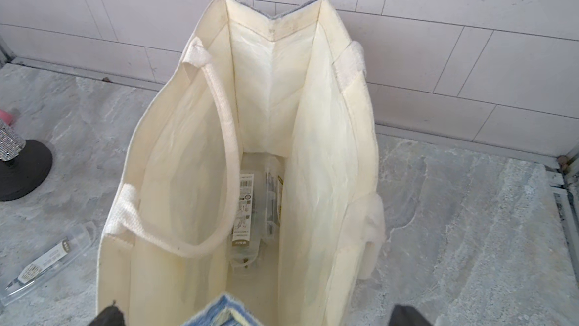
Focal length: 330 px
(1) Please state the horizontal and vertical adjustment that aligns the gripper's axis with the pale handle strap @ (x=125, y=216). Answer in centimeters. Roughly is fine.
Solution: 9 cm to the left, then 6 cm down.
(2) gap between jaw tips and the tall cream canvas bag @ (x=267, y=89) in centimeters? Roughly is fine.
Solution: 35 cm.
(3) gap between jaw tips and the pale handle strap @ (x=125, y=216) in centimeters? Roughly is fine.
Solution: 16 cm.
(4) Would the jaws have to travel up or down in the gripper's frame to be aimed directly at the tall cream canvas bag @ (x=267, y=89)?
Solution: Down.
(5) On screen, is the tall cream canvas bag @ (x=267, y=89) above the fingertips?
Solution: Yes.
